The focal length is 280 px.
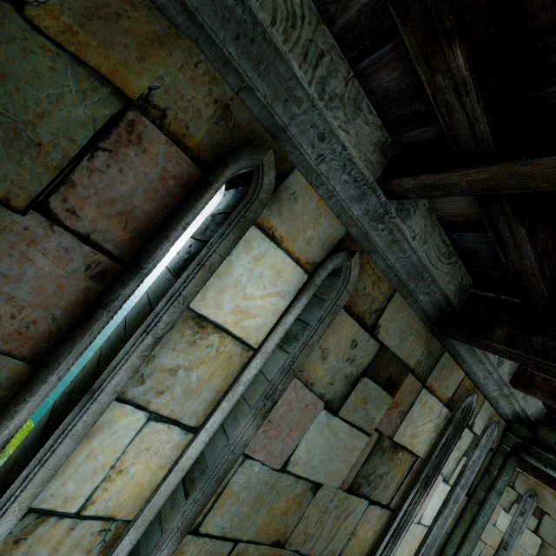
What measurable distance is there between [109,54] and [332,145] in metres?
1.22

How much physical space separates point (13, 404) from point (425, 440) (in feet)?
11.9

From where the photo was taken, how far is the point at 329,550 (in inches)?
105

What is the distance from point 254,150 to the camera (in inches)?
62.2

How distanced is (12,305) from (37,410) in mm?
41960

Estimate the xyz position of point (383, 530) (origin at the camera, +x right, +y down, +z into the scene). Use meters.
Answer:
(1.16, 2.77, 3.05)

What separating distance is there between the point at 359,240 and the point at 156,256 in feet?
4.69

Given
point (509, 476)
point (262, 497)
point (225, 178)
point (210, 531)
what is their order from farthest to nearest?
point (509, 476) → point (262, 497) → point (210, 531) → point (225, 178)

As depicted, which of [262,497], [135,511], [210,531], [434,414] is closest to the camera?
[135,511]

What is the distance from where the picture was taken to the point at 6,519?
53.0 inches

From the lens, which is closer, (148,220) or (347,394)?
(148,220)

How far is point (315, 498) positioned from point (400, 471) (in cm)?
115

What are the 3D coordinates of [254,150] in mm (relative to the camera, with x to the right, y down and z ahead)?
(-136, -723, 1579)

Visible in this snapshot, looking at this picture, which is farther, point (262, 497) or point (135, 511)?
point (262, 497)

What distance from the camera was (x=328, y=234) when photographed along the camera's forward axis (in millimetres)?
1982

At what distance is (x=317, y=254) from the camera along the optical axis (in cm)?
197

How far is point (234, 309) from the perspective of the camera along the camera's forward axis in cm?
175

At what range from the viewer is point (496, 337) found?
7.49 feet

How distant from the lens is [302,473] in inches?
90.8

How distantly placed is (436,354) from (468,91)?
8.23 feet

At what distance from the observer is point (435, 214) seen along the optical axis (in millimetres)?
2193

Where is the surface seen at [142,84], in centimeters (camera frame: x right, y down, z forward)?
(-65, -92, 132)

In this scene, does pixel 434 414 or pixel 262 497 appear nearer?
pixel 262 497
